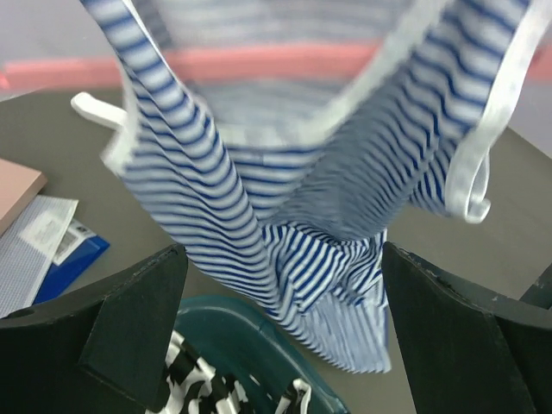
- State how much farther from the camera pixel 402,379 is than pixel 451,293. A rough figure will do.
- 30 centimeters
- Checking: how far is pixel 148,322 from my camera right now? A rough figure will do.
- 11 centimeters
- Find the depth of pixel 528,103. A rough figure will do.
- 64 centimeters
